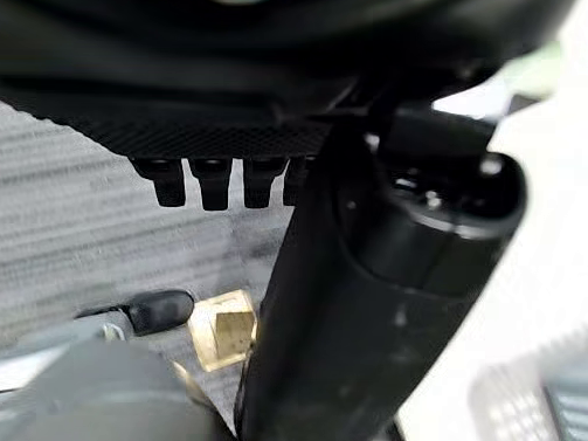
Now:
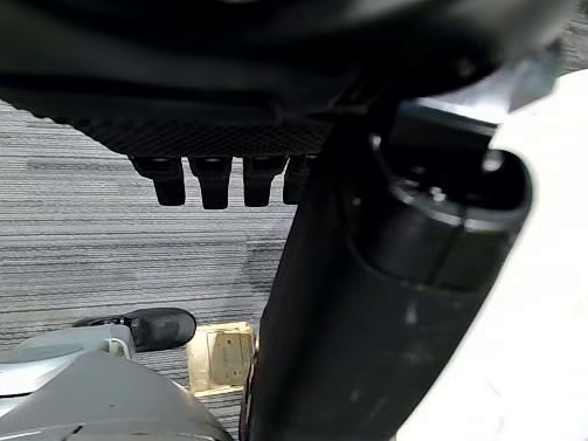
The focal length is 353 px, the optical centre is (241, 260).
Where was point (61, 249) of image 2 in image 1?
[48, 256]
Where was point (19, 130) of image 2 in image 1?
out of view
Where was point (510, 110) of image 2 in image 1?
on the gripper
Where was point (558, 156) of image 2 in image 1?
hidden
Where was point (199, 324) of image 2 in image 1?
[196, 301]
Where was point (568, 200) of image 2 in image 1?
hidden
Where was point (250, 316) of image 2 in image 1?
[245, 285]
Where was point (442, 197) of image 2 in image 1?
on the gripper
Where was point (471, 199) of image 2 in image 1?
on the gripper
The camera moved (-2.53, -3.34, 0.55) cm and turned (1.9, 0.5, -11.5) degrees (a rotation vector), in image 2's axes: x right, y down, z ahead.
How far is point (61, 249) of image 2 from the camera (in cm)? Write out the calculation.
Match in image 1: (48, 256)
Lens distortion: small
Corrected for the turn = (48, 256) rotated by (-1.9, -0.5, 11.5) degrees = (48, 229)
Shift in y = 229 - 249 = -20 px
Pixels from centre = 229 - 260 = -31 px
Depth = (focal length × move down - pixels from centre × move ahead) / shift = (353 × (-3.34) - (-31) × 0.55) / (-20) = (-1179.02 - (-17.05)) / (-20) = -1161.97 / (-20) = 58.1 cm
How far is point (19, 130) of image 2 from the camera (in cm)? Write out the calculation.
Match in image 1: out of view, so can't triangulate
Depth by eye ≈ 59.4 cm
